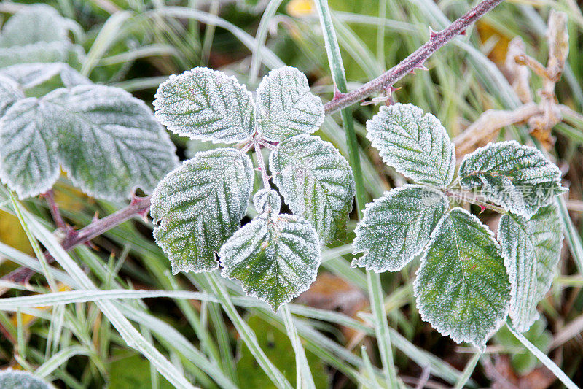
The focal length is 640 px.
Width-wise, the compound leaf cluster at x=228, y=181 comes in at 0.08 meters.
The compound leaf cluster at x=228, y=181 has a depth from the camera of 0.25 meters.
